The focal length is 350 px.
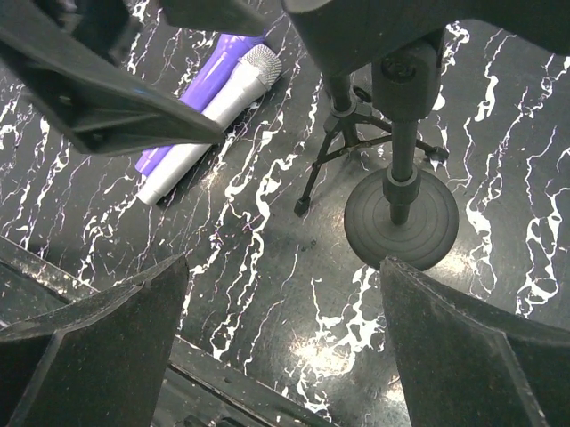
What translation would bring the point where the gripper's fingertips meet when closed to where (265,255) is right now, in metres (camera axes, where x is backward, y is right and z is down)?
(-0.239, -0.020, 0.023)

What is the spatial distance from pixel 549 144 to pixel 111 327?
1.301 feet

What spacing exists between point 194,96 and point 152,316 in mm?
363

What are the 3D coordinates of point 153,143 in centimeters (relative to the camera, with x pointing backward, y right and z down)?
(-20.5, -7.8, -4.3)

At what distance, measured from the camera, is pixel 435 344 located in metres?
0.093

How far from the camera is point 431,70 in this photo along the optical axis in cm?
10.5

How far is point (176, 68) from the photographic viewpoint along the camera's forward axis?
1.579 ft

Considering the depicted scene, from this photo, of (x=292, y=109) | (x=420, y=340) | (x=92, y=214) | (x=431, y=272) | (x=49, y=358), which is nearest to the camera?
(x=49, y=358)

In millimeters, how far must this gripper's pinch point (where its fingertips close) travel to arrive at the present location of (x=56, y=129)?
140

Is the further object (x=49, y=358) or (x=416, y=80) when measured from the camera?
(x=416, y=80)

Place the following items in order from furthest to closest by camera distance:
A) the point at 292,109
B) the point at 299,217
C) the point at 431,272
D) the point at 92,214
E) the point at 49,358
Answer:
the point at 92,214 → the point at 292,109 → the point at 299,217 → the point at 431,272 → the point at 49,358

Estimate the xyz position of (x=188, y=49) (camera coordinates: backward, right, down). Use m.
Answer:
(-0.482, -0.135, -0.233)

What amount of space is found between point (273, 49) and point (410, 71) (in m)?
0.380

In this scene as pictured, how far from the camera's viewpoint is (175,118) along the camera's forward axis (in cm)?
18.4

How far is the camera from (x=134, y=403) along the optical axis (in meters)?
0.097

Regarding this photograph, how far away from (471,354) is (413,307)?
0.034m

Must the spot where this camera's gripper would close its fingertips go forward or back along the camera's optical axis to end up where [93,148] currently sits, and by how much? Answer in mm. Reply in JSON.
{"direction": "forward", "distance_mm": 49}

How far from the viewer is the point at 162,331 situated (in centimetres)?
12.0

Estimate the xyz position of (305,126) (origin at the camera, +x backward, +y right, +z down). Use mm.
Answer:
(-407, 23, -105)

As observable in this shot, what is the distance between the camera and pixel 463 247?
0.333 m

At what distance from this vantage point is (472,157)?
348 mm

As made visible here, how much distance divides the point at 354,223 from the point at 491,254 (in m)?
0.130

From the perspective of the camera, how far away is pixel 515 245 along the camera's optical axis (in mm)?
321

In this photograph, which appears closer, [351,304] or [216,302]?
[351,304]

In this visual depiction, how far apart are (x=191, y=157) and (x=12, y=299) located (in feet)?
1.096

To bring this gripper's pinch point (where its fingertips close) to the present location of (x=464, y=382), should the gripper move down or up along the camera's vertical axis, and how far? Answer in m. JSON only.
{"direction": "down", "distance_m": 0.018}

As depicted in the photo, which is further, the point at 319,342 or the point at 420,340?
the point at 319,342
